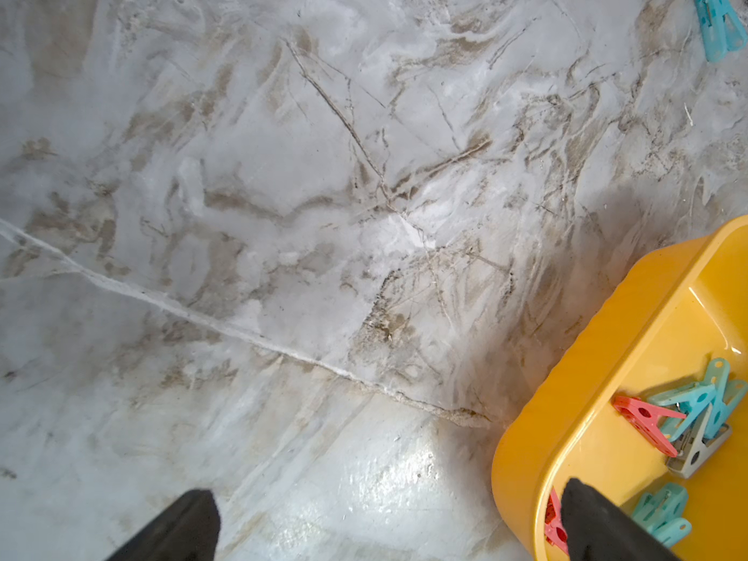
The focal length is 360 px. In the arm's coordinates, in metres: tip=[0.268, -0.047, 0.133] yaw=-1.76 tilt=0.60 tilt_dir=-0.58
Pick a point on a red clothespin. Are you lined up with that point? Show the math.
Red clothespin: at (638, 412)
Where the gripper would land, going straight down: (339, 407)
Offset right in the image ≈ 0.207 m
Offset up in the image ≈ -0.011 m
Image right, in the arm's axes = (cos(yaw), sin(yaw)) = (cos(-1.76), sin(-1.76)) = (-0.188, -0.982)
Image up, in the arm's axes = (-sin(yaw), cos(yaw)) = (0.982, -0.188)
Move = offset right × image right + offset up × image up = 0.207 × (-0.188, -0.982) + (-0.011) × (0.982, -0.188) = (-0.050, -0.201) m
New position = tip + move = (0.268, -0.047) + (-0.050, -0.201) = (0.218, -0.248) m
Distance to move = √((-0.050)² + (-0.201)²) = 0.207 m
Lined up (within 0.02 m)? 0.207 ≥ 0.02, so no
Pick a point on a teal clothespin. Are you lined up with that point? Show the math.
Teal clothespin: at (724, 35)
Where the gripper would land, going straight down: (339, 407)
Offset right in the image ≈ 0.298 m
Offset up in the image ≈ 0.258 m
Image right, in the arm's axes = (cos(yaw), sin(yaw)) = (cos(-1.76), sin(-1.76)) = (-0.188, -0.982)
Image up, in the arm's axes = (-sin(yaw), cos(yaw)) = (0.982, -0.188)
Move = offset right × image right + offset up × image up = 0.298 × (-0.188, -0.982) + 0.258 × (0.982, -0.188) = (0.197, -0.341) m
New position = tip + move = (0.268, -0.047) + (0.197, -0.341) = (0.465, -0.388) m
Distance to move = √(0.197² + (-0.341)²) = 0.394 m
Lined up (within 0.02 m)? 0.394 ≥ 0.02, so no
